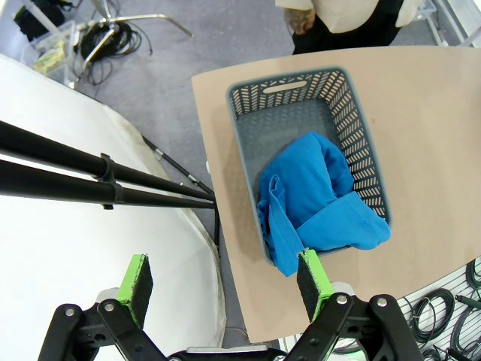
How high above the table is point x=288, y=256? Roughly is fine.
roughly 148 mm
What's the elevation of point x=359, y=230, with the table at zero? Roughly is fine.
roughly 171 mm
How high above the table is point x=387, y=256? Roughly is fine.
roughly 0 mm
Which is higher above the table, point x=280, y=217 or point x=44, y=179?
point x=44, y=179
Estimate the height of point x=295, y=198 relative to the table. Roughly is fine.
roughly 98 mm
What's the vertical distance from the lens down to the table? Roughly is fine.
roughly 545 mm
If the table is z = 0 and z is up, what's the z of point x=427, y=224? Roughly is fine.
roughly 0 mm
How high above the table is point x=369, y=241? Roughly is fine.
roughly 174 mm
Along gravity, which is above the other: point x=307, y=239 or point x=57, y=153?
point x=57, y=153
